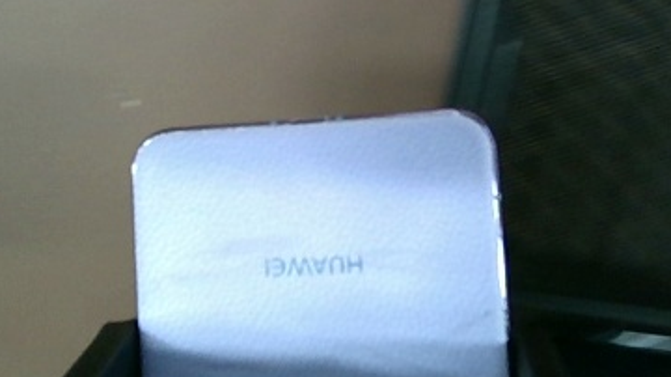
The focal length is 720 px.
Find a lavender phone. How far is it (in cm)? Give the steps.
Location: (321, 269)
Edges: (143, 336), (506, 320)
Span in pixels = sqrt((506 - 143)**2 + (336 - 320)**2) = 363 px
Physical span ~ 7.3 cm
Distance from the camera = focal length * physical span / span in pixels = 720 * 7.3 / 363 = 14.5 cm
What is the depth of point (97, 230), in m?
0.39
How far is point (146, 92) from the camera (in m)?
0.38
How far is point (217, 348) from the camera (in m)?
0.14
